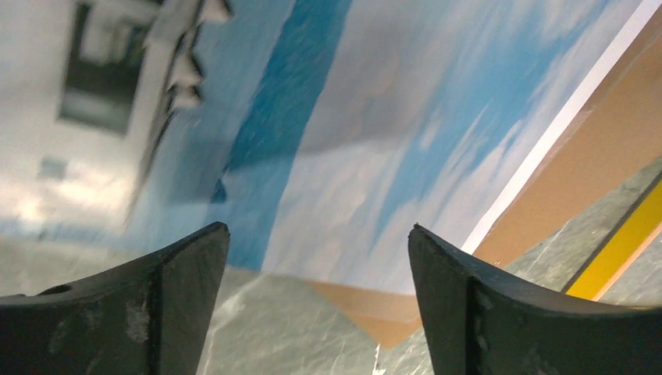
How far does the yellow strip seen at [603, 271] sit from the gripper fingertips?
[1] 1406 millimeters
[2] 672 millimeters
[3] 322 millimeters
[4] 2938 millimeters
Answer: 3
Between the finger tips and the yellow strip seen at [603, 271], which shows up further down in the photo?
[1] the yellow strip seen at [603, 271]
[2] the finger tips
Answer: 1
